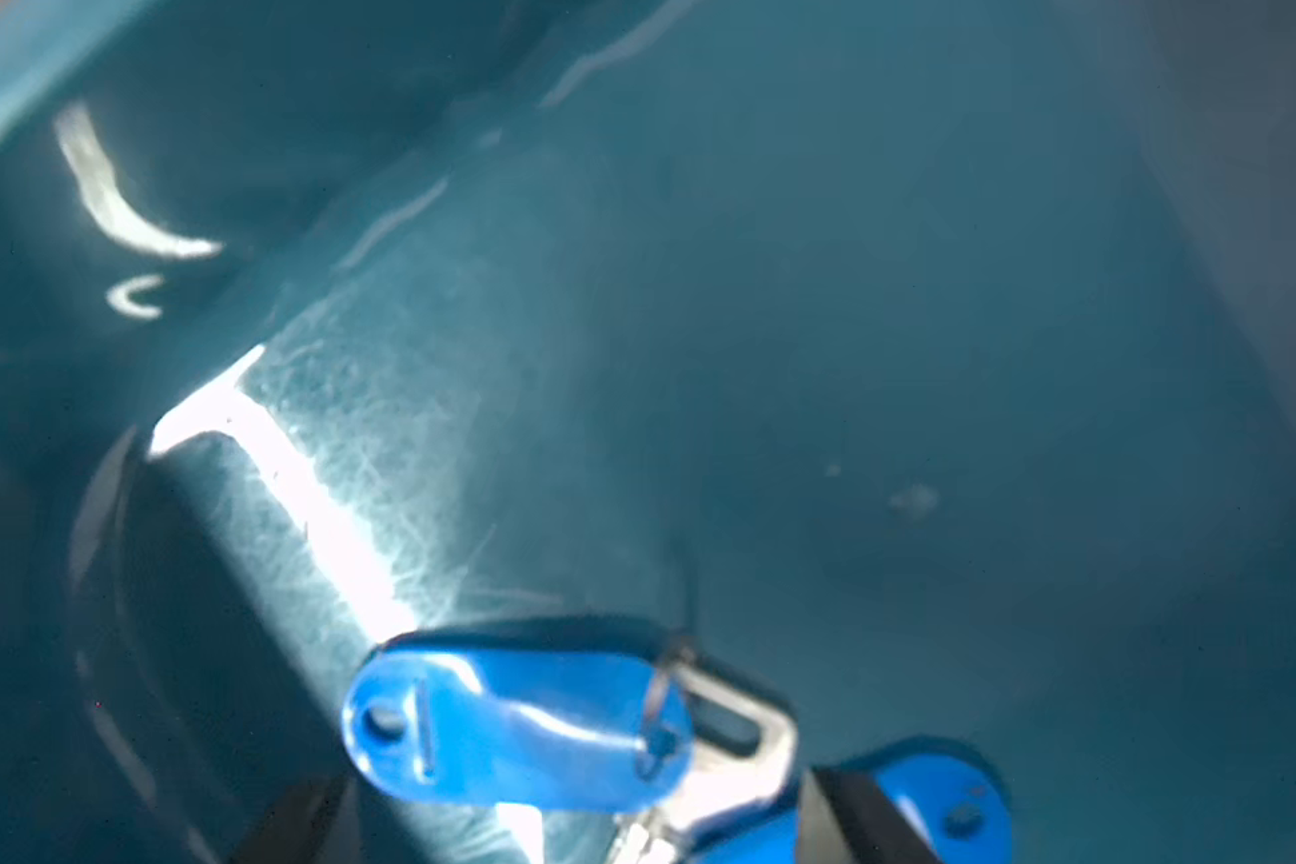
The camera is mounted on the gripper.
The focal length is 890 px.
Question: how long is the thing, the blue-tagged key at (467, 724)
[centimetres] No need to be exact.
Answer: 5 centimetres

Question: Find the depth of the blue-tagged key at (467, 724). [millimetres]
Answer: 122 millimetres

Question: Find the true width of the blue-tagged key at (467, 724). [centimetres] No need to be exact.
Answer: 2 centimetres

